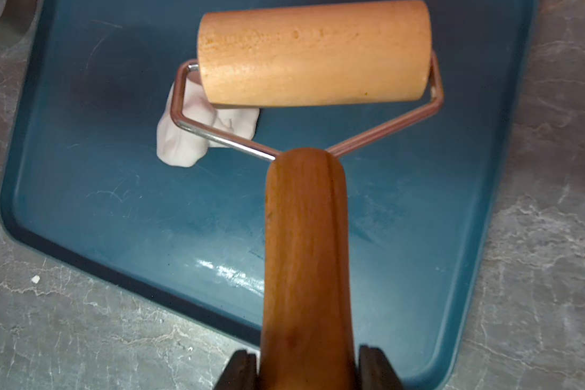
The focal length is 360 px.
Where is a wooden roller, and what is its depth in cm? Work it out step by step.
Pixel: (329, 54)
Opposite edges: (198, 61), (431, 49)
Span in pixels = √((431 − 198)² + (61 − 49)²) = 233 px
Actual span ≈ 9.3 cm
Depth = focal length × actual span / span in pixels = 360 × 9.3 / 233 = 14.4 cm
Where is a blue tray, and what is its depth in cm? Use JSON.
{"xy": [162, 229], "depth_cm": 27.8}
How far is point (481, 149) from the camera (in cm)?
22.3
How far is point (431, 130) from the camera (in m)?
0.231
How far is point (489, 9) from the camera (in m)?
0.226
